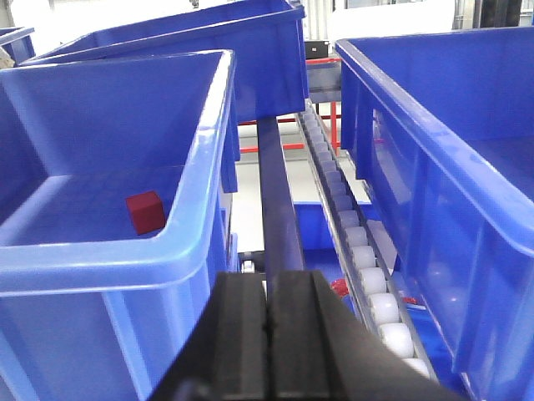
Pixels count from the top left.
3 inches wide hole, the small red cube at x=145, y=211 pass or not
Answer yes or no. Yes
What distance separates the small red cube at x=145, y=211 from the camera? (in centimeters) I'd estimate 48.6 centimeters.
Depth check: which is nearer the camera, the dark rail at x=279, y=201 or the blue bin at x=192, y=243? Pretty sure it's the blue bin.
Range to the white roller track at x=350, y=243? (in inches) I'd say 18.2 inches.
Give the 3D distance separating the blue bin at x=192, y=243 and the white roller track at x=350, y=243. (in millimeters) About 313 millimeters apart.
